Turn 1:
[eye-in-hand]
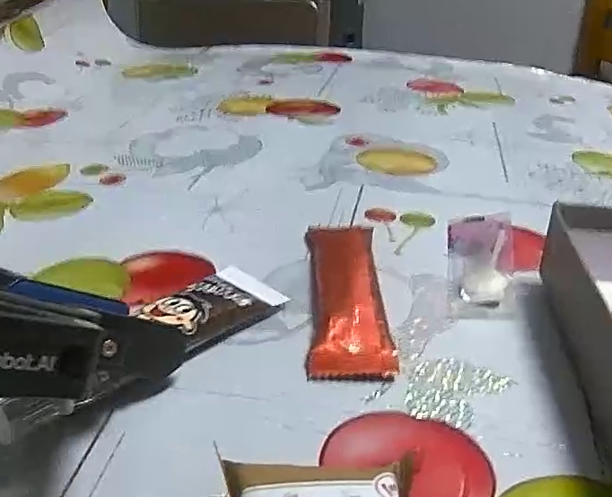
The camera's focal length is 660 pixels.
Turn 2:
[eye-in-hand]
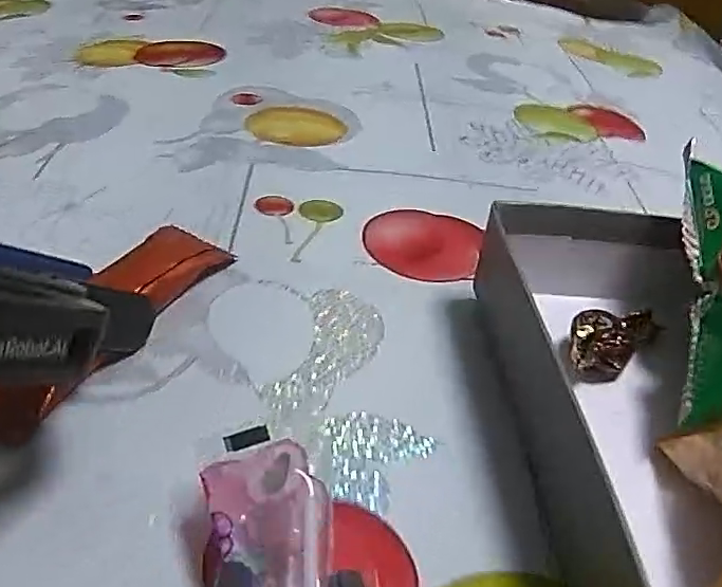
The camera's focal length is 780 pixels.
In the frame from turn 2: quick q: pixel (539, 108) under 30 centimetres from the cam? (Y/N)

N.

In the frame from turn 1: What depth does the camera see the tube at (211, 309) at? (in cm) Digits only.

26.3

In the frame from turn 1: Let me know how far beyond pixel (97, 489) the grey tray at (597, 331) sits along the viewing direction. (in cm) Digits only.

2.9

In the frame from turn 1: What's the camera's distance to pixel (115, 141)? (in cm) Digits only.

48.7

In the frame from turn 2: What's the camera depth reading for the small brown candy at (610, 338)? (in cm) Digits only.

26.9

